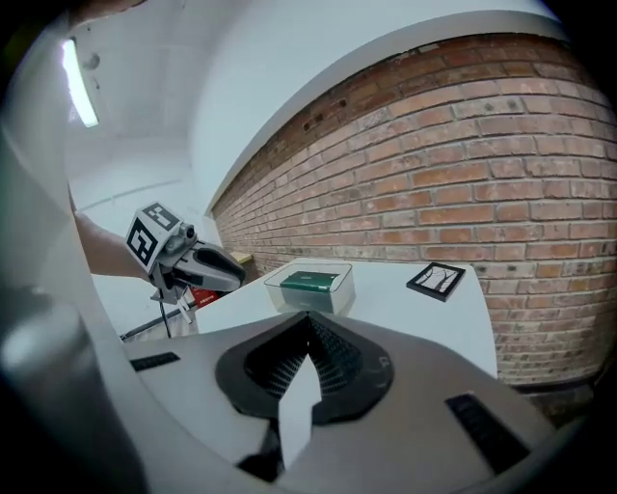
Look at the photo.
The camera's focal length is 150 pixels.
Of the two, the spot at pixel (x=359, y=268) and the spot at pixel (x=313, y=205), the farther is the spot at pixel (x=313, y=205).
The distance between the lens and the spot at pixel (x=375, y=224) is 50 cm.
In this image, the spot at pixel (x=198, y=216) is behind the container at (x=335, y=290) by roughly 185 cm.
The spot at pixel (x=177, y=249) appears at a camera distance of 18 cm.
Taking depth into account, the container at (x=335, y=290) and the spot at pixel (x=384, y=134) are 49 cm apart.
